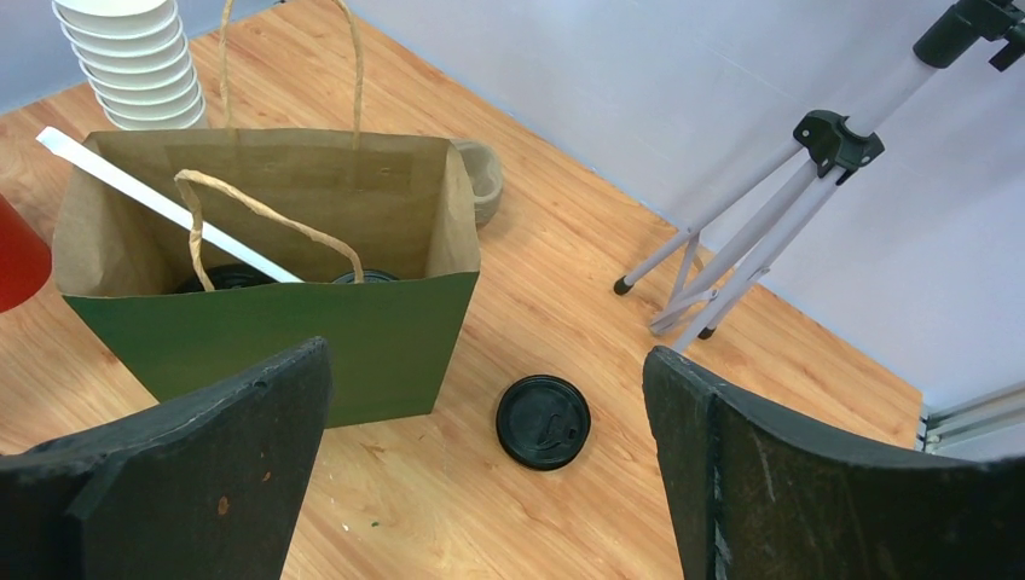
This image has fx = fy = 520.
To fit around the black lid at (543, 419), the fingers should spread 9 centimeters.
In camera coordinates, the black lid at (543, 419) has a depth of 52 centimeters.
